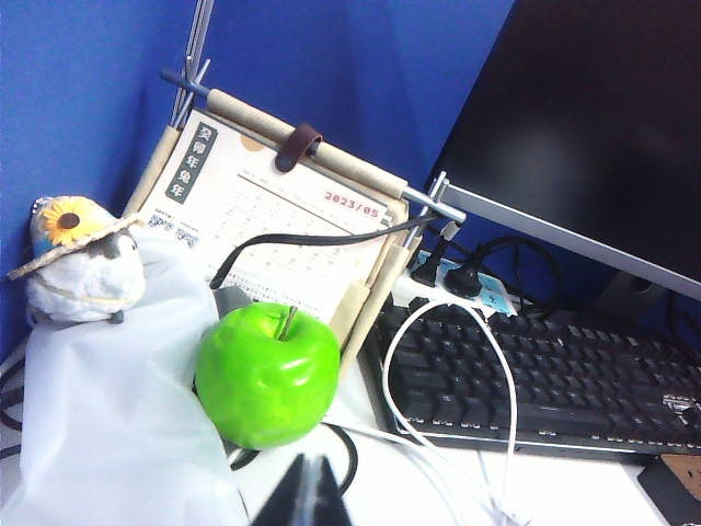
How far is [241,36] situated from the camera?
0.492 meters

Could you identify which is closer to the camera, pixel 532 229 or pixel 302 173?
pixel 302 173

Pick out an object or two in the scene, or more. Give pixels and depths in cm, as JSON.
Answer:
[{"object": "green apple", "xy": [267, 373], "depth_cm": 25.6}]

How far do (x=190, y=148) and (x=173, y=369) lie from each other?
0.170 m

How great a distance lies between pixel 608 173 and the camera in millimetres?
411

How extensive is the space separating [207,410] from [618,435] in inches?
13.25

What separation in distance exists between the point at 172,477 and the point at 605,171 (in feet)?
1.249

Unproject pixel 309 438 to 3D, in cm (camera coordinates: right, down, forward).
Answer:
(-3.3, 11.3, 32.3)

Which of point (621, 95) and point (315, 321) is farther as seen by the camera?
point (621, 95)

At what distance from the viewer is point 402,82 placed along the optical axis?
515 mm

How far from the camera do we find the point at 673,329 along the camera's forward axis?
57.6 cm

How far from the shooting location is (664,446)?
42.8 centimetres

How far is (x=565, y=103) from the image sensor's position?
1.255 ft

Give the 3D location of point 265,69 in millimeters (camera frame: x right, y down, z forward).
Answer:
(-96, -198, 507)

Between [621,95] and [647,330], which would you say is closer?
[621,95]

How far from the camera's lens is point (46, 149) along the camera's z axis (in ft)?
0.857

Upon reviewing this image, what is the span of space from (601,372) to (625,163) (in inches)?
7.58

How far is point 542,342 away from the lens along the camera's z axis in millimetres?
465
